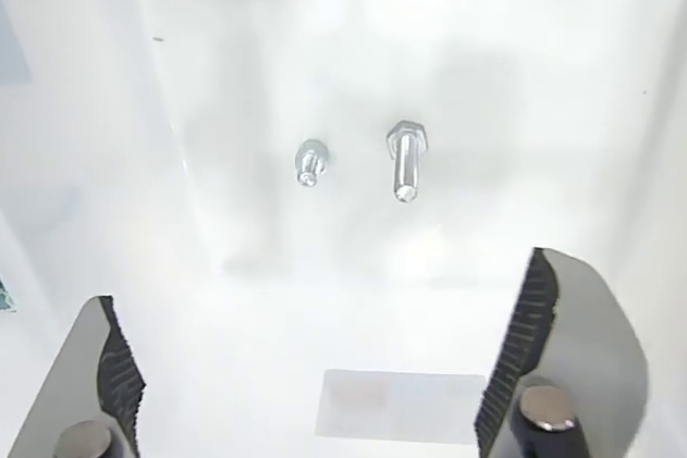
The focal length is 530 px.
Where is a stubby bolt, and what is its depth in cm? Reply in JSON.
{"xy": [404, 139], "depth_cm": 18.7}
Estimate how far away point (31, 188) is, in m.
0.127
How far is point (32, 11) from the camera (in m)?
0.130
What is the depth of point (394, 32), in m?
0.169
